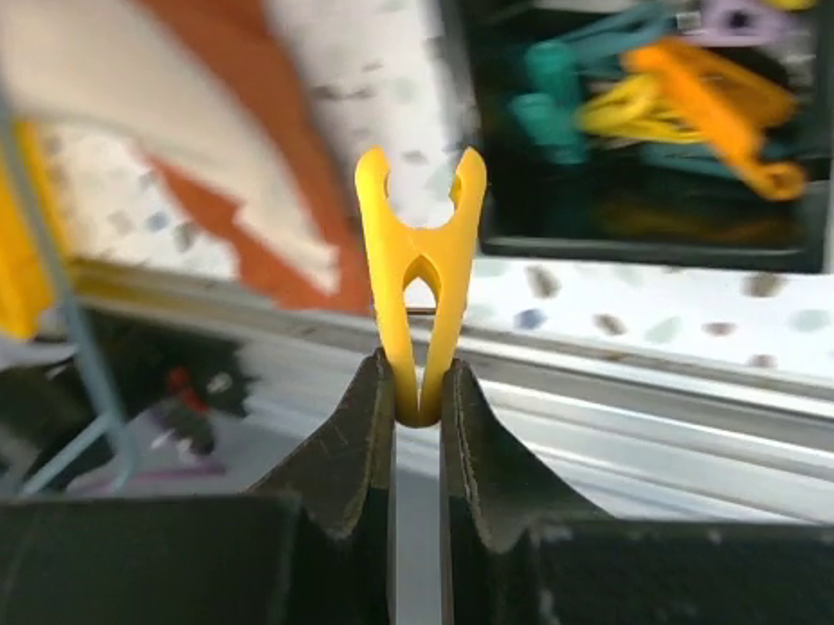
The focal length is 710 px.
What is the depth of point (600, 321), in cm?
35.3
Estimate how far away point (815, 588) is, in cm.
3.1
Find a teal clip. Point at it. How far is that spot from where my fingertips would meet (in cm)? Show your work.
Where the fingertips would meet: pixel (419, 377), depth ≈ 14.9 cm
Teal clip: pixel (546, 110), depth ≈ 27.2 cm
Forward = object depth - fingertip depth = 27.2 - 14.9 = 12.3 cm
Right of the fingertips ≈ 4.7 cm
Down from the fingertips ≈ -8.7 cm
Distance = √(forward² + right² + down²) = √(12.3² + 4.7² + (-8.7)²) = 15.8 cm
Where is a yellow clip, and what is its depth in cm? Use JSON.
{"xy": [435, 254], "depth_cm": 14.0}
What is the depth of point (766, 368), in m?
0.32
